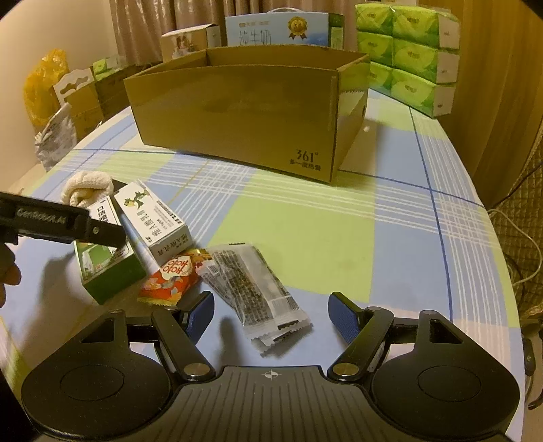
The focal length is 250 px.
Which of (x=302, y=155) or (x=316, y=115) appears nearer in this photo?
(x=316, y=115)

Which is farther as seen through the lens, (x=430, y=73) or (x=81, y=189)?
(x=430, y=73)

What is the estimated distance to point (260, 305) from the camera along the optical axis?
15.6cm

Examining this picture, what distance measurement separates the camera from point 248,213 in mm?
255

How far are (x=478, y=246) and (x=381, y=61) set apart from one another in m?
0.509

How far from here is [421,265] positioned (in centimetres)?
19.8

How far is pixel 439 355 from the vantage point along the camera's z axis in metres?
0.055

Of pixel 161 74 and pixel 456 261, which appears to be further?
pixel 161 74

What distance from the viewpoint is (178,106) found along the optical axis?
0.289 m

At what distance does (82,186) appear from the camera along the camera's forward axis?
23.0 centimetres

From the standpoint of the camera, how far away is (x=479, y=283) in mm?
176

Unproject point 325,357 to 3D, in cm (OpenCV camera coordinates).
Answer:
(3.6, 8.1, 15.3)

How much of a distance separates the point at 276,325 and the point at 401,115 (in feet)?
1.595

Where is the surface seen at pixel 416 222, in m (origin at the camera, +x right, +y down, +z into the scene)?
(0.150, -0.014, 0.233)

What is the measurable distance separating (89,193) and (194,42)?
493mm

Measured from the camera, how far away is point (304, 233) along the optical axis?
23.2cm

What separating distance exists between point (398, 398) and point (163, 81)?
368 mm
